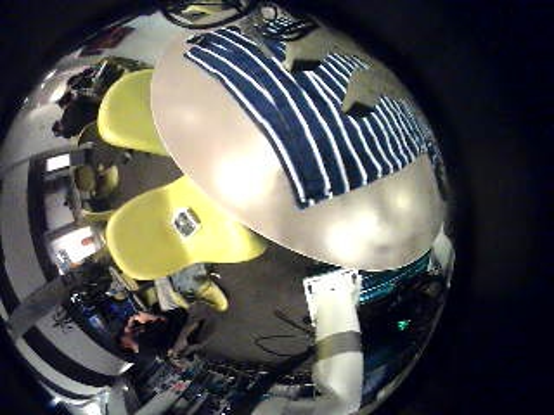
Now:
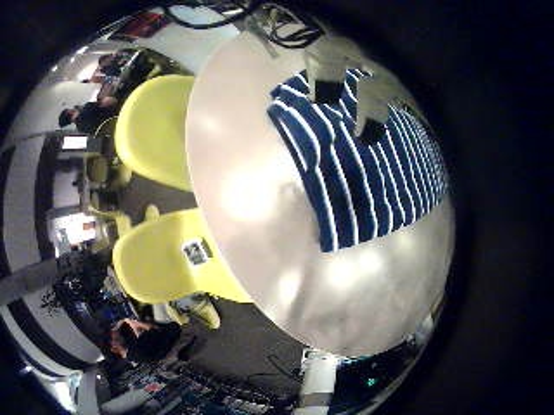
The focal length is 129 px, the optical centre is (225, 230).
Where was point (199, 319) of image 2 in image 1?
[205, 301]
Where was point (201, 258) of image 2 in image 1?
[190, 226]
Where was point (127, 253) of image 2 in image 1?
[119, 230]
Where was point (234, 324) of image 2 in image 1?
[241, 301]
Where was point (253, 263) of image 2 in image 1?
[210, 164]
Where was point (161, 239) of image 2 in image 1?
[150, 214]
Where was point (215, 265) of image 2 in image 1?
[205, 230]
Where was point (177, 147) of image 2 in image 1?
[150, 121]
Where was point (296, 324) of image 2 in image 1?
[270, 219]
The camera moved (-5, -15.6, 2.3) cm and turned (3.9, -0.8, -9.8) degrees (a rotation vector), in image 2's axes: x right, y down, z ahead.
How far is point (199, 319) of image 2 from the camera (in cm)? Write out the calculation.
Match in image 1: (205, 301)
Lens distortion: too large to triangulate
Estimated depth ≈ 132.4 cm
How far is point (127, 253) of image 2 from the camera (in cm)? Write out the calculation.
Match in image 1: (119, 230)
Lens distortion: too large to triangulate
Estimated depth ≈ 50.4 cm
